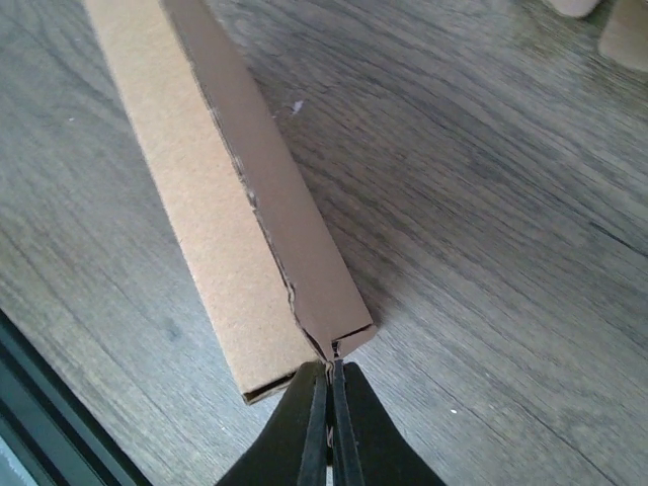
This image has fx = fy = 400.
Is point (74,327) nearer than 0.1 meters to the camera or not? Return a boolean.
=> false
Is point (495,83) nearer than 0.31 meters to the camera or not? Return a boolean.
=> true
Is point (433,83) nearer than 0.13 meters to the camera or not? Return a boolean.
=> false
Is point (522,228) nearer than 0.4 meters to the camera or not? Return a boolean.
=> true
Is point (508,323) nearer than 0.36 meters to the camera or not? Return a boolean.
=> true
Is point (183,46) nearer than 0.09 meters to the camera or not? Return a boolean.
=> false
